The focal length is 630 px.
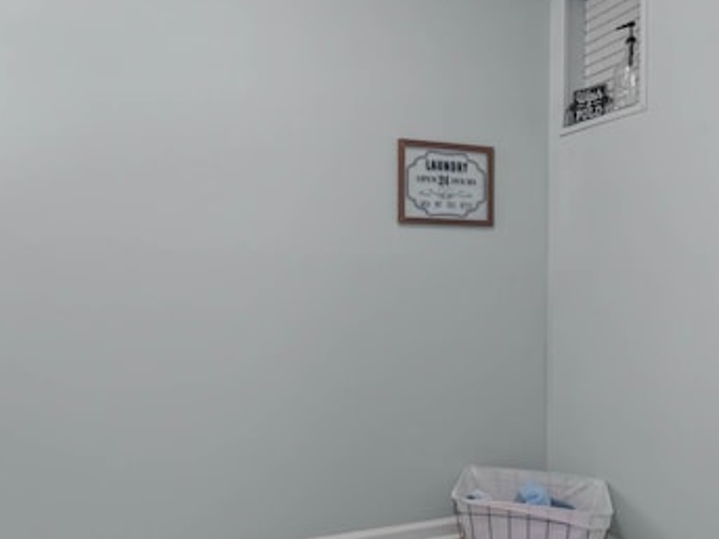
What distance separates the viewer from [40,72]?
6.58 ft

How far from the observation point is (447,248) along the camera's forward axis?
2547 millimetres

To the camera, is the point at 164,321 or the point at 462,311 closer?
the point at 164,321

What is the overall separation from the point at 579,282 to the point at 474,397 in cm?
63

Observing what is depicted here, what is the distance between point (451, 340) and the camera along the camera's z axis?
100 inches

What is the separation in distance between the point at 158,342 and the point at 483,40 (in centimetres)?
175

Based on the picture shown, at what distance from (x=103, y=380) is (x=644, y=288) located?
1889 mm

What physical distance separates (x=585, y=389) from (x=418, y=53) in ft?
4.89

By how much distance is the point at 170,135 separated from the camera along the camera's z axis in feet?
7.07

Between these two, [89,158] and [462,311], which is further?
[462,311]

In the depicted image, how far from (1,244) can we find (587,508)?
224cm

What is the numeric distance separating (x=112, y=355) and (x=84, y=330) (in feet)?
0.39

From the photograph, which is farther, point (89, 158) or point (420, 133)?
point (420, 133)

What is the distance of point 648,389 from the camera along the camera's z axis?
223 centimetres

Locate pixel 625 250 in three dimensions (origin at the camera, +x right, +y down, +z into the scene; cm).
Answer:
(98, -7, 233)

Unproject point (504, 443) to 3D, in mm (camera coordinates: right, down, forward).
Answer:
(599, 722, 2623)

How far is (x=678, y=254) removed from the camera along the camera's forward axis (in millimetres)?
2115

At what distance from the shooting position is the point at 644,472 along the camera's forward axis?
2.24 meters

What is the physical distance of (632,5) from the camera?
2441 mm

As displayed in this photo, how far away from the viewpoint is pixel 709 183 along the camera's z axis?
6.58 feet

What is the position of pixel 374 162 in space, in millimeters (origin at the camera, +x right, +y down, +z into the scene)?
(56, -414, 2437)
